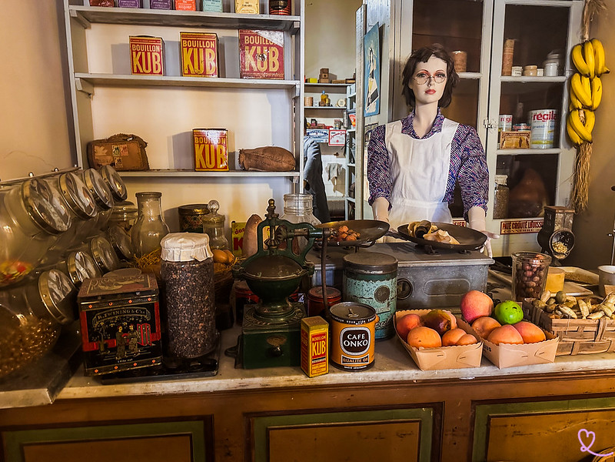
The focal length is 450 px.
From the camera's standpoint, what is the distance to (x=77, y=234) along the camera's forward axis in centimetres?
134

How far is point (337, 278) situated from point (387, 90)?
5.62 feet

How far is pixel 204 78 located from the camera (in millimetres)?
2215

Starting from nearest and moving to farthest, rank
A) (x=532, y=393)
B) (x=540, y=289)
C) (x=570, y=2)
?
1. (x=532, y=393)
2. (x=540, y=289)
3. (x=570, y=2)

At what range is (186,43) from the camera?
218 cm

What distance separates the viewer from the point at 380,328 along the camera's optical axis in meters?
1.30

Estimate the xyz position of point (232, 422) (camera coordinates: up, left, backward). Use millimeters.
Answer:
(-487, 191, -1146)

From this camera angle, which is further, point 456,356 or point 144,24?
point 144,24

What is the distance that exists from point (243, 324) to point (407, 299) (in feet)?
1.91

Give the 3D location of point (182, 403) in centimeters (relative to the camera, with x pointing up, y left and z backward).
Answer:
(-43, 31, -112)

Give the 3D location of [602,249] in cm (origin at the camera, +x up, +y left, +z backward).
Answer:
(-12, -190, -289)

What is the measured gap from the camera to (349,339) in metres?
1.13

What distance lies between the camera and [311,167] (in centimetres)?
461

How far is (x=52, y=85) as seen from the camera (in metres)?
2.03

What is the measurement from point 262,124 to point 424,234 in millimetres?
1330

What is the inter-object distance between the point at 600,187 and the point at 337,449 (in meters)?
2.62

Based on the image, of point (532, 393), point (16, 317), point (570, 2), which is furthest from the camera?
point (570, 2)

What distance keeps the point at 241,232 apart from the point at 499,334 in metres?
1.48

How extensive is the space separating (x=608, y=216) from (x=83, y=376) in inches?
119

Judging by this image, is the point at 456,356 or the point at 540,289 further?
the point at 540,289

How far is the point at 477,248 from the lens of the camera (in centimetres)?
153

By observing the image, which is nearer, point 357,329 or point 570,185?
point 357,329

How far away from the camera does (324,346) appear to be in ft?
3.66
